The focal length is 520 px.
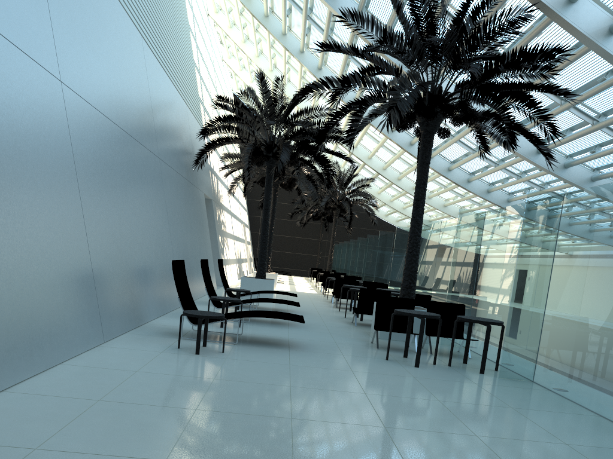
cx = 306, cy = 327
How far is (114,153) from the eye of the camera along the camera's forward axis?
8204 mm

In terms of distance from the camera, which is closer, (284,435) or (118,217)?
(284,435)

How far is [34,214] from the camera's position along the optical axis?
532cm

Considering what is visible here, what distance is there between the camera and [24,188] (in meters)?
5.18

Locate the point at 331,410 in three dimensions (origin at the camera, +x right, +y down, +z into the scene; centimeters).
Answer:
(23, 79, 488)

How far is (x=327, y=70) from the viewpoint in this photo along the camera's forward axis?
2101 cm

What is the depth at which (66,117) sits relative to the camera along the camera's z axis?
21.2ft

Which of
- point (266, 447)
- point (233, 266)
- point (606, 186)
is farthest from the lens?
point (233, 266)

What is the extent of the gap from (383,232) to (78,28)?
12.6m

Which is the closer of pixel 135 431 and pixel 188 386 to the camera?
pixel 135 431

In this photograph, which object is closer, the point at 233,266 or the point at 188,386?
the point at 188,386

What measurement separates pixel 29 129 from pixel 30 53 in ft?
3.10

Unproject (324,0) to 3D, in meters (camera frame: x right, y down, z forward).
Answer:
(0.51, -9.38, 14.99)

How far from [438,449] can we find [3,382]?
3.66 meters

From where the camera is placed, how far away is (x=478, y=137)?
11678 millimetres

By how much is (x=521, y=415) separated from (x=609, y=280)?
1929 millimetres

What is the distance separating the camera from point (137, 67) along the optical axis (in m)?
10.4

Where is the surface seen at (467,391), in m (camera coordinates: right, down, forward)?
(1.96, 0.79, 6.34)

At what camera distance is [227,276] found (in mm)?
21468

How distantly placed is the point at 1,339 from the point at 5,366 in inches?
9.4

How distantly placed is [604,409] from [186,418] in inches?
179

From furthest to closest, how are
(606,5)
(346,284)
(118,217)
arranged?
(346,284) → (606,5) → (118,217)

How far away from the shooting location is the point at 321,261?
40669 mm
